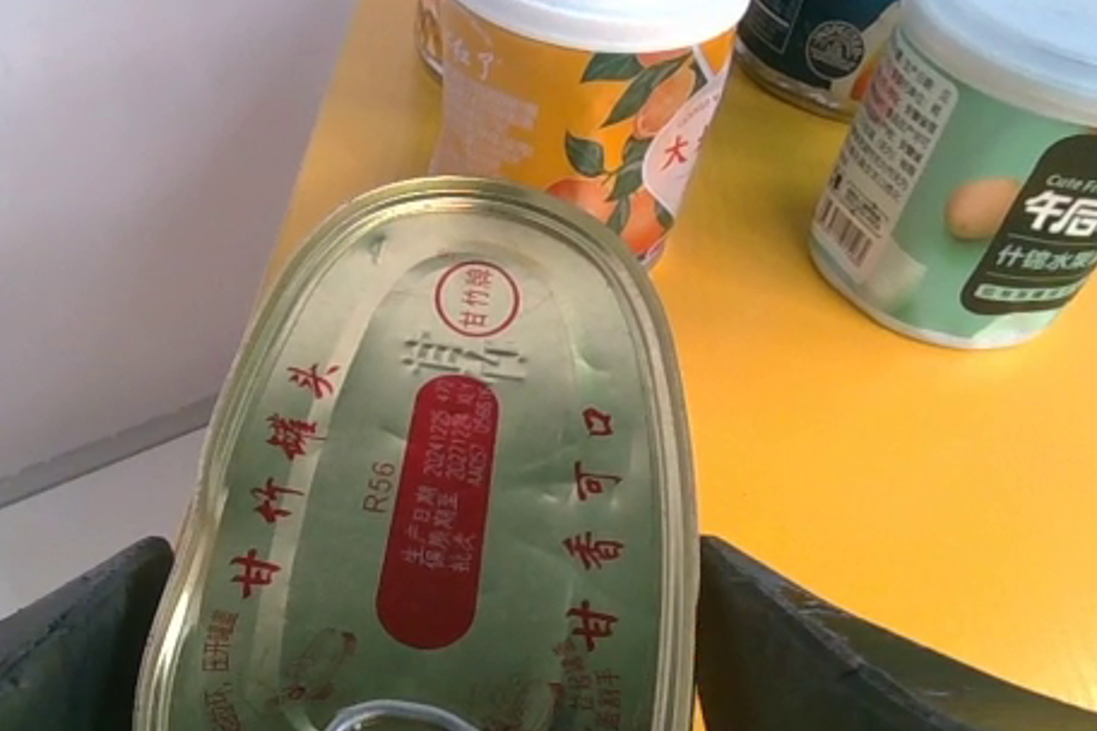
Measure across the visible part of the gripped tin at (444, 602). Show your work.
True span ≈ 7.1 cm
Edge pixels: (169, 591), (691, 612)
Span in the image = √((691 − 169)² + (612 − 591)²) = 522 px
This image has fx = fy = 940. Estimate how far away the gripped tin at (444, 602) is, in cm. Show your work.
Distance from the camera = focal length × true span / span in the image = 940 × 7.1 / 522 = 12.8 cm
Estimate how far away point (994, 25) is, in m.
0.183
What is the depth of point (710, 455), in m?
0.200
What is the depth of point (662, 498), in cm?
14.1
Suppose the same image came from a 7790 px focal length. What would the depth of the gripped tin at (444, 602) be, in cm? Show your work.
Distance from the camera = focal length × true span / span in the image = 7790 × 7.1 / 522 = 106.0 cm
